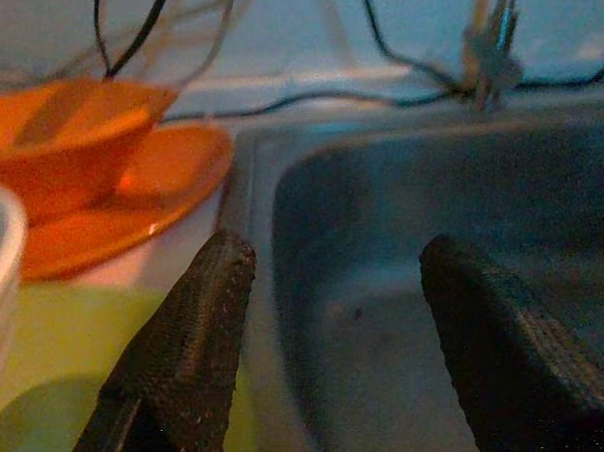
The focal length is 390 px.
Where along the depth axis is the spot at 351,263, counting from the camera? (in millimeters) Just the number.
=> 402
How far into the scene is the spot at 352,240, counting from the camera? (in millimeters) Just the number.
=> 393
Which lies at a shorter distance from the camera: the spot at 201,277 or the spot at 350,290?
=> spot at 201,277
Does the spot at 424,81 appear deeper in the image than the spot at 151,357?
=> Yes
How far from the camera would you say the spot at 157,348 is? (in millimeters) Just the number.
=> 62
Calculate the distance from the spot at 151,357 to the spot at 424,81. (in millimeters) Just the number.
=> 436
